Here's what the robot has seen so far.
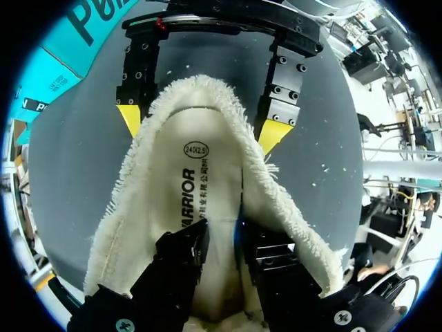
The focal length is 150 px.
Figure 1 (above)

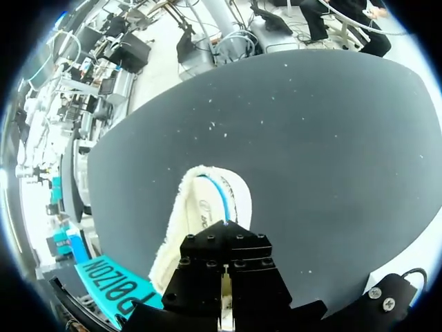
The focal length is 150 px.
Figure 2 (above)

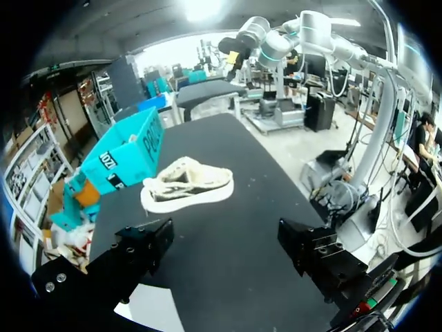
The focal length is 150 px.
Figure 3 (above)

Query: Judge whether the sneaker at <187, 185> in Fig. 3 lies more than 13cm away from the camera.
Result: Yes.
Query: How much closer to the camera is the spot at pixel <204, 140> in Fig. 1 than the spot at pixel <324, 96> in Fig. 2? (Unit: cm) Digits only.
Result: 3.7
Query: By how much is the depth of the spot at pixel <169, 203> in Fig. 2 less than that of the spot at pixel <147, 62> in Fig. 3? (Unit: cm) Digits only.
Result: 317.5
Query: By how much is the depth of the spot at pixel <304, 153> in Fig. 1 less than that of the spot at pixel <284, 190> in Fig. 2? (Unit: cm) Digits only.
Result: 2.1
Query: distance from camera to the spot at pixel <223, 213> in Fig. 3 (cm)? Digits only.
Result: 34.5
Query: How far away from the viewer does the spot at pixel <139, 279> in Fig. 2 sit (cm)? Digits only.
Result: 24.6
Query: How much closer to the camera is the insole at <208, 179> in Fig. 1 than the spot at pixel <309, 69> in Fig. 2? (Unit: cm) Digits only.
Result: 3.9
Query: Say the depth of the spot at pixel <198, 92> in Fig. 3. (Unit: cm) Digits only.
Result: 144.9
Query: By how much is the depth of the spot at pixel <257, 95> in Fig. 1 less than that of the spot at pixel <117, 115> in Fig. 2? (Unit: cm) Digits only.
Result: 123.1
